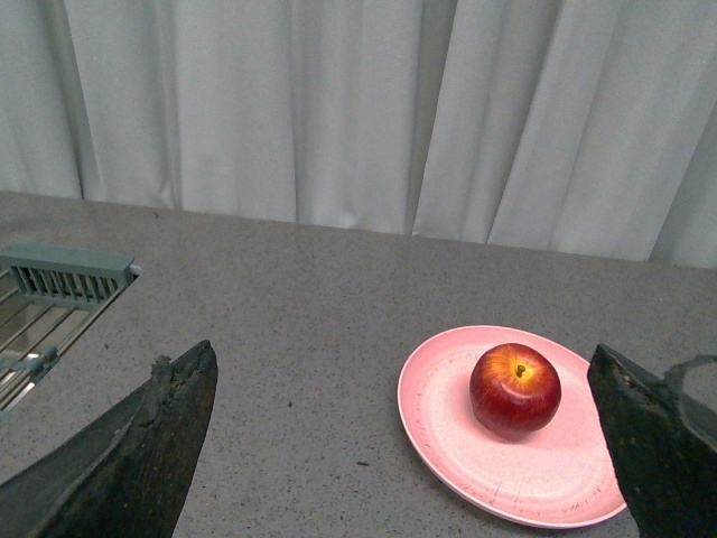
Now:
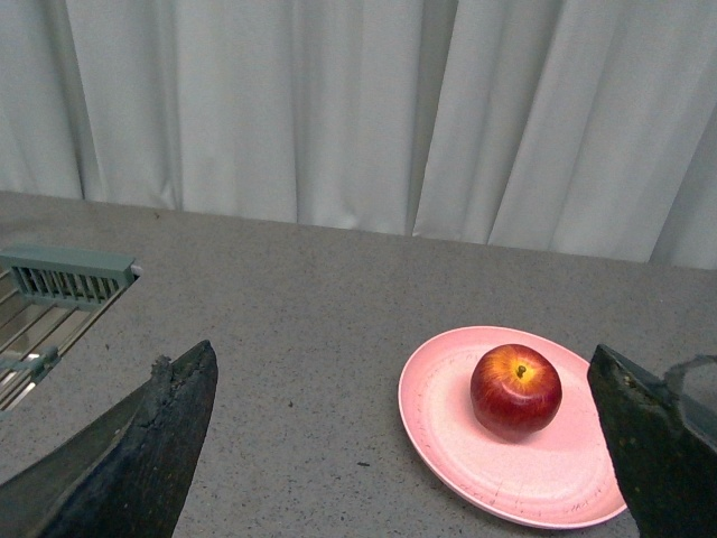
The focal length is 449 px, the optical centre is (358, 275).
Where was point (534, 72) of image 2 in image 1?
[534, 71]
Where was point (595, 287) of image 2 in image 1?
[594, 286]
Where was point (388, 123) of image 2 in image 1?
[387, 122]
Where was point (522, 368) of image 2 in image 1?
[521, 367]
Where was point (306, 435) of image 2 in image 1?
[305, 434]
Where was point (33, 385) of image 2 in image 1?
[32, 384]
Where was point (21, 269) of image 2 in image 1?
[21, 269]
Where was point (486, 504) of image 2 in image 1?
[485, 504]
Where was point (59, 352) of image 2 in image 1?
[59, 352]
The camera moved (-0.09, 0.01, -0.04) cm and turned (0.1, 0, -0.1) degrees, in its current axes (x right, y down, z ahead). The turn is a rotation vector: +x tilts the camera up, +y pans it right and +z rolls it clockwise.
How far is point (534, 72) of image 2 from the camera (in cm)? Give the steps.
Same point in image 1: (534, 71)
Lens distortion: small
With the camera's turn undone = (534, 71) rotated by (-0.1, 0, 0.1) degrees = (534, 72)
Parallax in x = 534 − 534 = 0 px, too small to triangulate
Depth by eye ≈ 61.1 cm
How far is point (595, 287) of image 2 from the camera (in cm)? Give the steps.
Same point in image 1: (594, 286)
Lens distortion: small
With the camera's turn undone = (594, 286) rotated by (-0.1, 0, 0.1) degrees = (594, 287)
Parallax in x = 594 − 595 = -1 px, too small to triangulate
Depth by eye ≈ 66.7 cm
